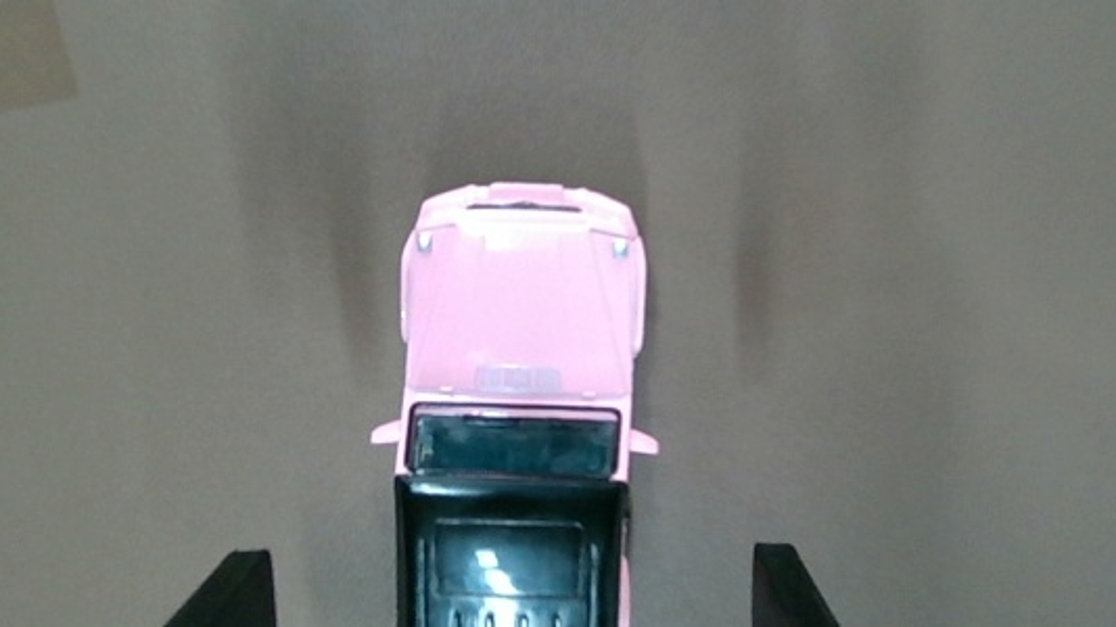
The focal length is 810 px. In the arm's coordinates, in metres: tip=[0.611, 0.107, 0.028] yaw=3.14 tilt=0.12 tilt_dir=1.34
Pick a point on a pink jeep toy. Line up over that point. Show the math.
Pink jeep toy: at (521, 377)
Where the gripper would land: (517, 566)
Offset right in the picture ≈ 0.002 m
Offset up in the picture ≈ 0.043 m
Picture right, in the arm's axes = (cos(yaw), sin(yaw)) = (cos(3.14), sin(3.14)) = (-1.000, 0.002)
Picture up, in the arm's axes = (-sin(yaw), cos(yaw)) = (-0.002, -1.000)
Move = offset right × picture right + offset up × picture up = 0.002 × (-1.000, 0.002) + 0.043 × (-0.002, -1.000) = (-0.002, -0.043) m
Goal = tip + move = (0.611, 0.107) + (-0.002, -0.043) = (0.609, 0.064) m
Distance to move = √((-0.002)² + (-0.043)²) = 0.043 m
Lined up before the move (within 0.02 m)? 0.043 ≥ 0.02, so no
